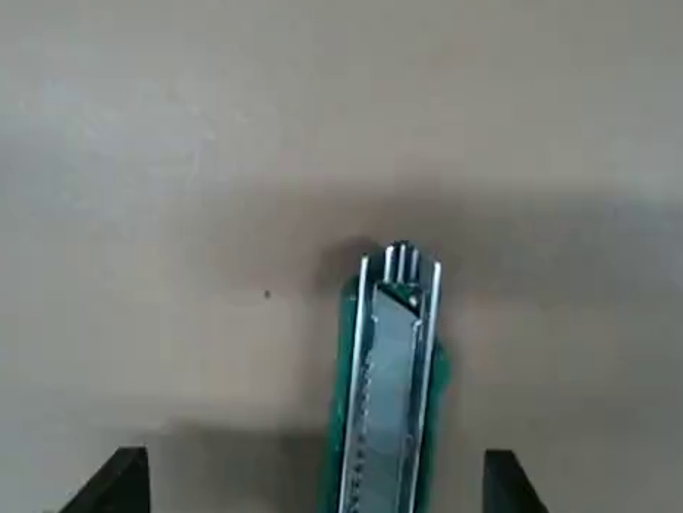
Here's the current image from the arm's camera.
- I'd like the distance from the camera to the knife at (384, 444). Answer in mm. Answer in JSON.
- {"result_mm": 149}
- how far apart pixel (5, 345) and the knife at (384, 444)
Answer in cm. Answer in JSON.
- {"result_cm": 10.9}
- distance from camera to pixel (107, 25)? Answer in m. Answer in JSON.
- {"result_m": 0.150}
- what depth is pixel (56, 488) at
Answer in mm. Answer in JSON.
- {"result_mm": 163}
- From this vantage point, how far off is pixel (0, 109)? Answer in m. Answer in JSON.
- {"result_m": 0.152}
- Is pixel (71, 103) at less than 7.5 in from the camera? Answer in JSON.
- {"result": true}
